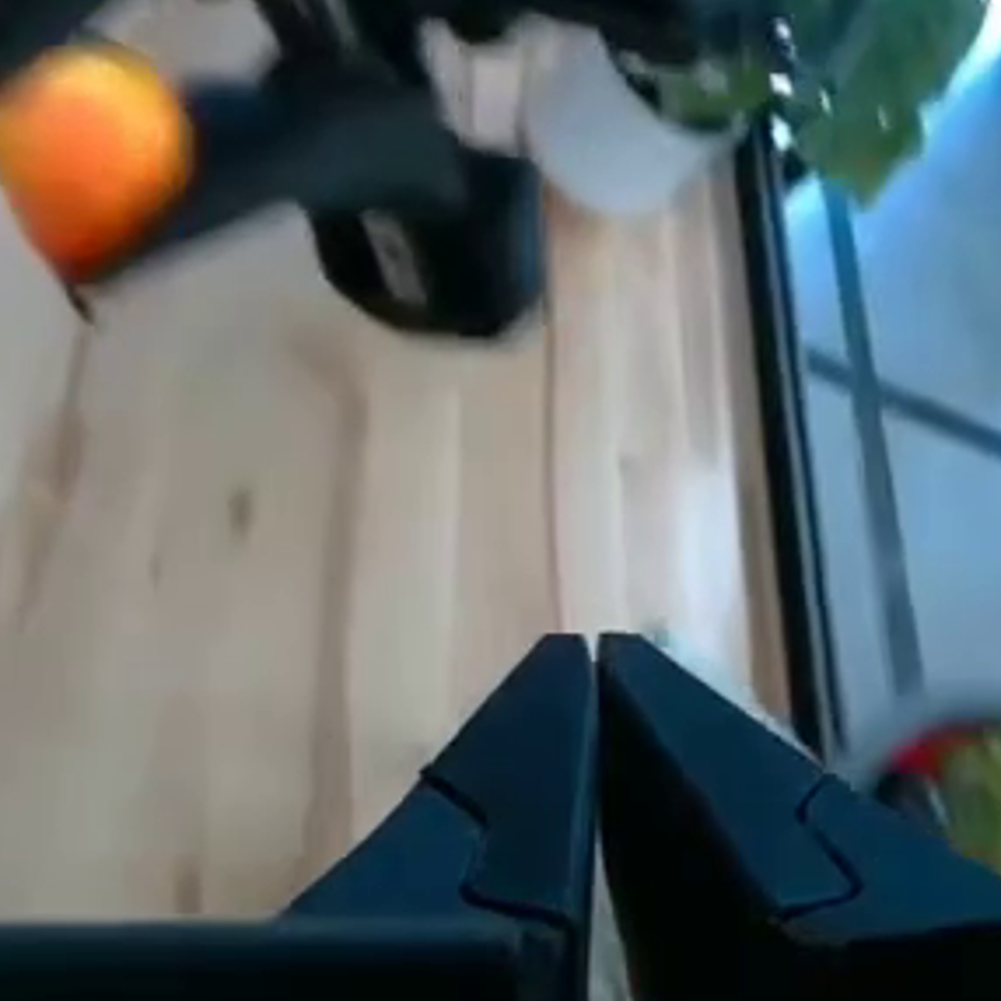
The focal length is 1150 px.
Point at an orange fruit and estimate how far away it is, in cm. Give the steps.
Pixel: (82, 134)
Opposite edges: (7, 202), (178, 99)
Size in the image = √((178 - 7)² + (202 - 99)²) = 200 px
Physical size ≈ 3.0 cm
Distance = focal length · physical size / size in the image = 1150 · 3.0 / 200 = 17.2 cm
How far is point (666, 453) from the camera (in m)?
0.574
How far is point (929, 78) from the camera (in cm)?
46.8
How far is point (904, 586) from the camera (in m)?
2.022
